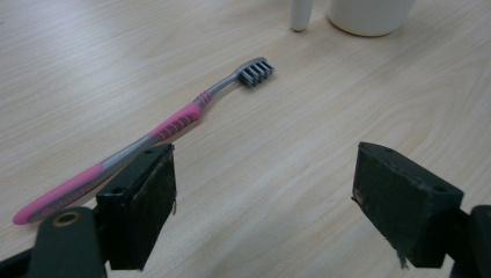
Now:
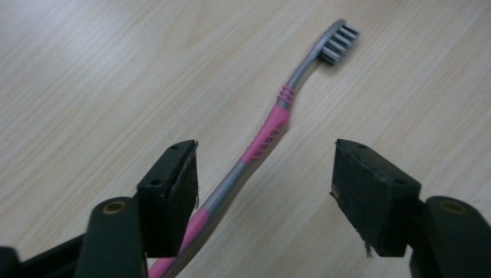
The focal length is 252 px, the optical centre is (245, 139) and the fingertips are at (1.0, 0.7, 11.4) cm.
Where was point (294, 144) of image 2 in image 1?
[200, 135]
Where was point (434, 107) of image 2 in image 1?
[317, 128]
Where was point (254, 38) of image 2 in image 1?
[198, 60]
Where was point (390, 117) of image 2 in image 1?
[282, 129]
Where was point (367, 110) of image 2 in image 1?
[266, 122]
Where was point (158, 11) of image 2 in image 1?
[136, 31]
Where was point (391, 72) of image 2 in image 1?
[292, 100]
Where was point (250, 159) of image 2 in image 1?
[156, 134]
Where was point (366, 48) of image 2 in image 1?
[279, 81]
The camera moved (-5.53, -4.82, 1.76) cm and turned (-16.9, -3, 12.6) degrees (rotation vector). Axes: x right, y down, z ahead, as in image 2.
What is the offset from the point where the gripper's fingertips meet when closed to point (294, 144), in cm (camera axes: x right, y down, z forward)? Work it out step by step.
Match in image 1: (200, 135)
Lens distortion: small
Corrected for the turn = (200, 135) rotated by (16.9, 3, -12.6) degrees = (204, 68)
Shift in x = 204 - 294 = -90 px
Pixels from centre = 204 - 245 = -41 px
Depth = (focal length · move right - pixels from centre · move ahead) / shift = (252 · (-5.53) - (-41) · 1.76) / (-90) = (-1393.56 - (-72.16)) / (-90) = -1321.4 / (-90) = 14.7 cm
Right of the camera = (x - centre x) · depth / focal length = (294 - 245) · 14.7 / 252 = 2.9 cm
Down from the camera = (y - centre y) · depth / focal length = (144 - 139) · 14.7 / 252 = 0.3 cm
Offset = (right, down, depth) - fingertips = (2.9, 0.3, 14.7) - (1.0, 0.7, 11.4) = (1.9, -0.4, 3.3) cm
Between the fingers? no
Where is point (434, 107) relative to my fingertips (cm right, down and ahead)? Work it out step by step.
Match in image 1: (317, 128)
Lens distortion: small
Corrected for the turn = (317, 128) rotated by (16.9, 3, -12.6) degrees = (324, 31)
Shift in x = 324 - 434 = -110 px
Pixels from centre = 324 - 245 = 79 px
Depth = (focal length · move right - pixels from centre · move ahead) / shift = (252 · (-5.53) - 79 · 1.76) / (-110) = (-1393.56 - 139.04) / (-110) = -1532.6 / (-110) = 13.9 cm
Right of the camera = (x - centre x) · depth / focal length = (434 - 245) · 13.9 / 252 = 10.4 cm
Down from the camera = (y - centre y) · depth / focal length = (107 - 139) · 13.9 / 252 = -1.8 cm
Offset = (right, down, depth) - fingertips = (10.4, -1.8, 13.9) - (1.0, 0.7, 11.4) = (9.4, -2.5, 2.5) cm
Between the fingers? no
